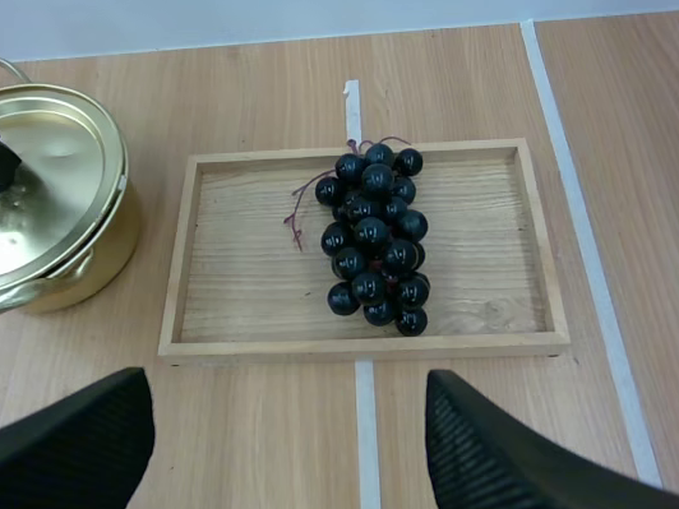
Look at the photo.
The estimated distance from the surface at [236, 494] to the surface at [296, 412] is 60 millimetres.
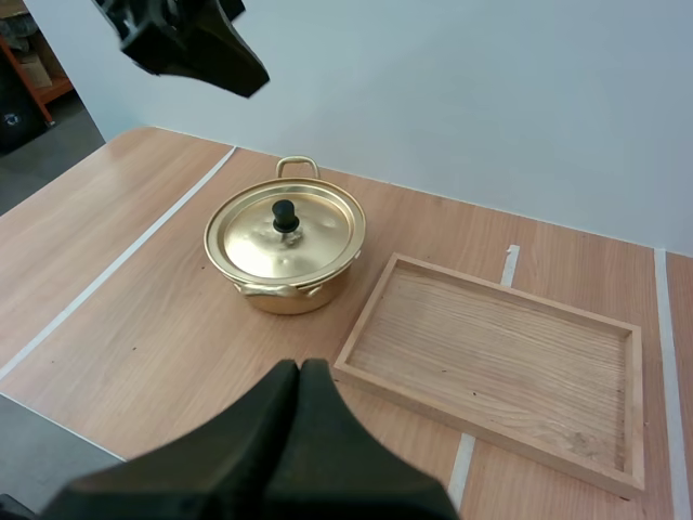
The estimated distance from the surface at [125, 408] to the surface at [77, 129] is 2171 millimetres.
